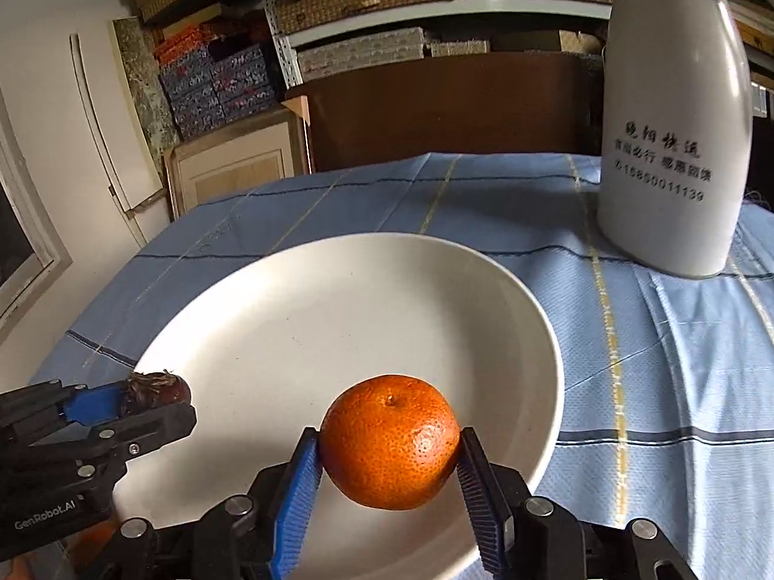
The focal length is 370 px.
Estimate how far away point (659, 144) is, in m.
0.176
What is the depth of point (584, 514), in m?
0.133
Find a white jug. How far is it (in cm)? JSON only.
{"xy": [654, 198], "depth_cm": 20.6}
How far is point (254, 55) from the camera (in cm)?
89.7
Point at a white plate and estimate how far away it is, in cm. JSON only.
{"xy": [317, 318], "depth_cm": 25.1}
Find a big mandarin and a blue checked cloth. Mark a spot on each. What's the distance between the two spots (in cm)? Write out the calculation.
Big mandarin: pixel (389, 434), depth ≈ 10.7 cm
Blue checked cloth: pixel (650, 434), depth ≈ 14.9 cm
Gap across the image ≈ 13.5 cm
Depth gap = 14.9 - 10.7 = 4.2 cm
Straight-line distance = √(gap across the image² + depth gap²) = √(13.5² + 4.2²) = 14.1 cm
